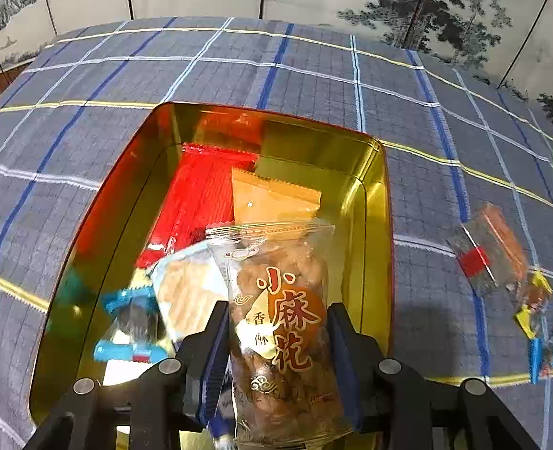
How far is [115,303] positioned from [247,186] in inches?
4.34

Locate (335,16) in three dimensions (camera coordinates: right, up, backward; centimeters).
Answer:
(19.1, 68.9, -78.4)

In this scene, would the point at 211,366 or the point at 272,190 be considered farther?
the point at 272,190

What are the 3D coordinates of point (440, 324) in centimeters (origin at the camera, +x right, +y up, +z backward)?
(12.0, -7.2, -18.4)

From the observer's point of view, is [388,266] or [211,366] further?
[388,266]

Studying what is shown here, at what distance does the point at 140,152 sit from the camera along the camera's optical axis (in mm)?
192

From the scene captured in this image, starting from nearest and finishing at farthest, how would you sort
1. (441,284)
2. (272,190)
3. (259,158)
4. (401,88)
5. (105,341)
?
(105,341), (272,190), (441,284), (259,158), (401,88)

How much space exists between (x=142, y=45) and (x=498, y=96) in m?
0.623

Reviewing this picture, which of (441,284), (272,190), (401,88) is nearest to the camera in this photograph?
(272,190)

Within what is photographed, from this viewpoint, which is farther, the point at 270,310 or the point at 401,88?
the point at 401,88

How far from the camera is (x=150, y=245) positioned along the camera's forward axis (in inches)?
7.10

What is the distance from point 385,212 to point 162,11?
110.4cm

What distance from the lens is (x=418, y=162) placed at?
0.266 meters

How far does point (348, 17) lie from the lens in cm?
77.8

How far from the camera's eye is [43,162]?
0.226m

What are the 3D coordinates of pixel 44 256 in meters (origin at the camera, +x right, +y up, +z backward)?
(-0.183, -0.023, -0.179)

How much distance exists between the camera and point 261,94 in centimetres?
29.3

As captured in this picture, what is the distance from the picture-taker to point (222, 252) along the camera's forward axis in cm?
12.5

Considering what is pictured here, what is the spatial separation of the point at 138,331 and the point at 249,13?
3.385ft

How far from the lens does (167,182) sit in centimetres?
22.1

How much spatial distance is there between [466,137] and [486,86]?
0.259 metres

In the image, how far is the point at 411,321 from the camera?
184mm

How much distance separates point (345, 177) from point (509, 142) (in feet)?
1.028
